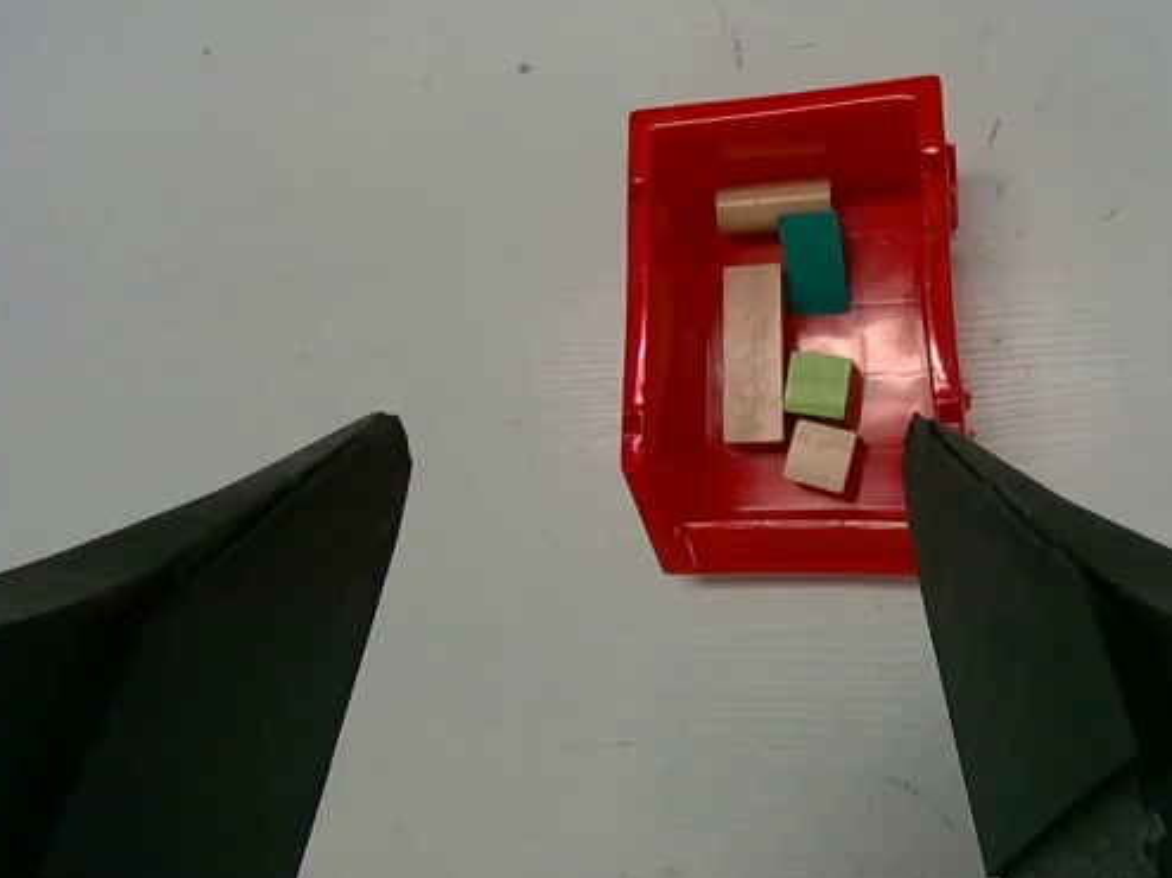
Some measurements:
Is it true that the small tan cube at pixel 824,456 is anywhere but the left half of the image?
yes

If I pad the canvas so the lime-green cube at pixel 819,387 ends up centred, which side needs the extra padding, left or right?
right

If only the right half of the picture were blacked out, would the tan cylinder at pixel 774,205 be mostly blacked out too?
yes

